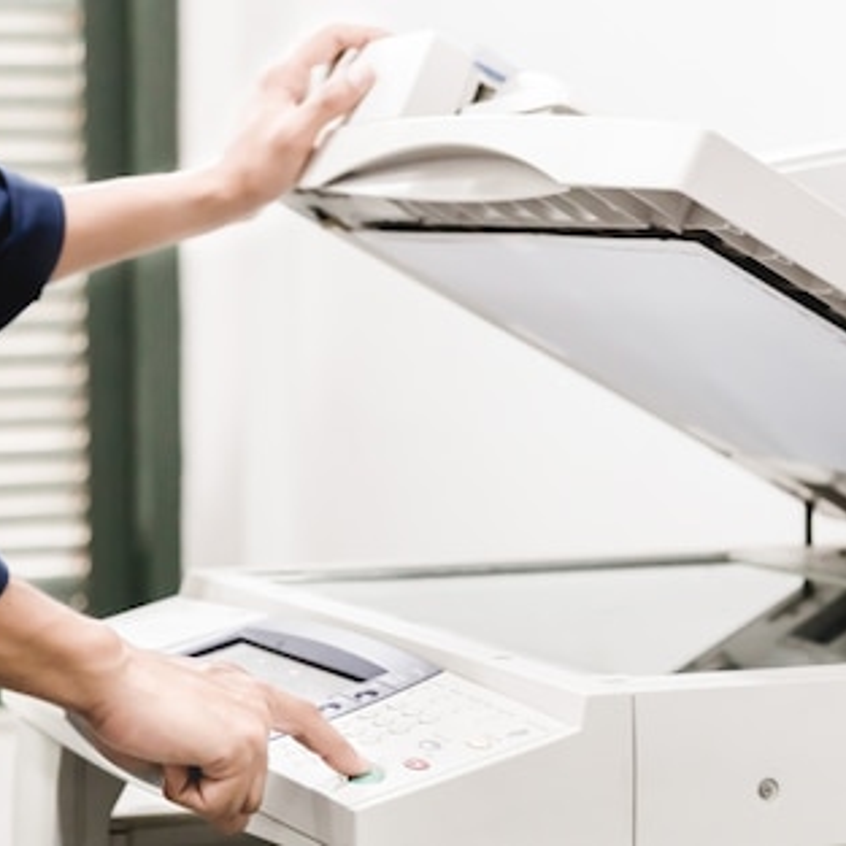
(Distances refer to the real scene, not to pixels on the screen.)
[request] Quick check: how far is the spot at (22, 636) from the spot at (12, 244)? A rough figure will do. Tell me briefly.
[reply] 0.5 meters
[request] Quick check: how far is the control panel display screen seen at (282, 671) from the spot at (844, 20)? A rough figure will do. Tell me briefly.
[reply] 0.9 meters
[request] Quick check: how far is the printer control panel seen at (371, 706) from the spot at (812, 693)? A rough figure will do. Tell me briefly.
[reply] 0.3 meters
